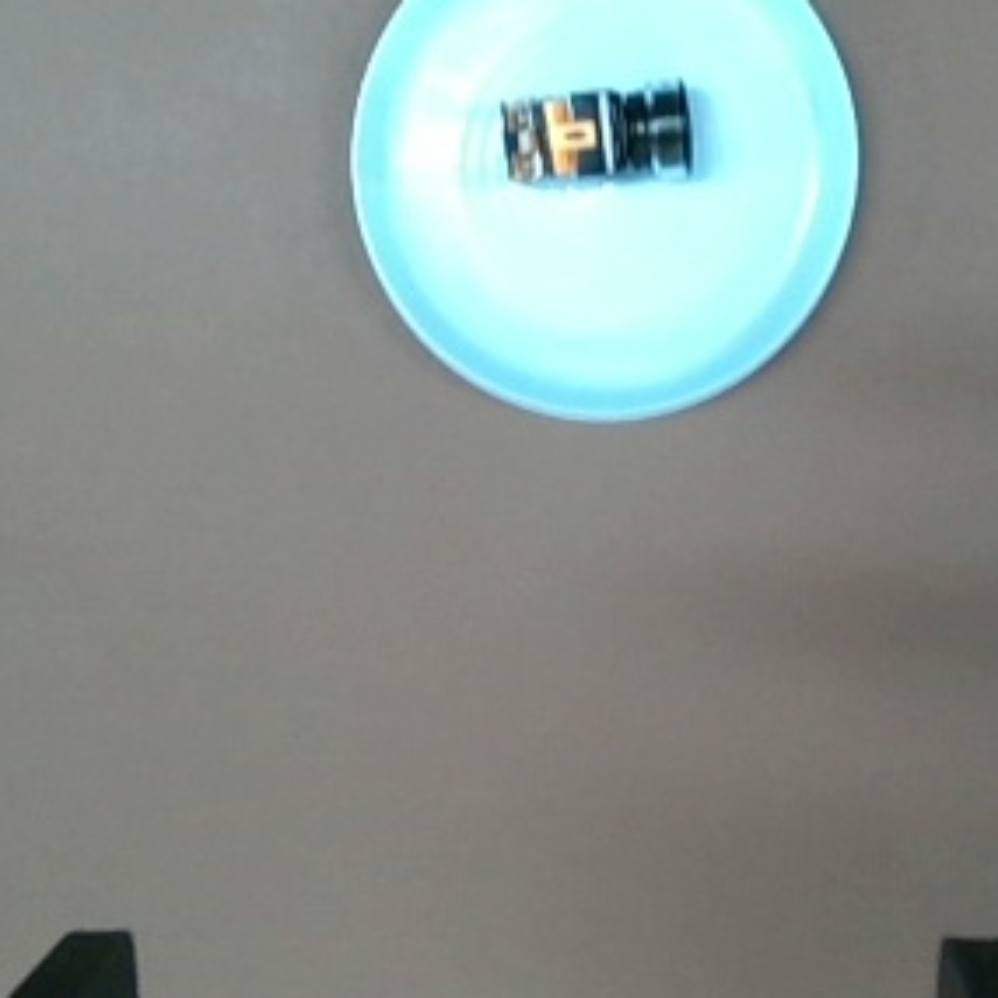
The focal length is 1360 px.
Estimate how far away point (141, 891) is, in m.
0.58
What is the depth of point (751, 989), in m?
0.57
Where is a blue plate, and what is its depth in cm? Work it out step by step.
Position in the image: (618, 299)
Opposite edges: (351, 159), (856, 159)
Span in the image = 856 − 351 = 505 px
Physical span ≈ 18.5 cm
Distance = focal length × physical span ÷ span in the image = 1360 × 18.5 ÷ 505 = 49.8 cm
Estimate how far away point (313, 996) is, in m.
0.58
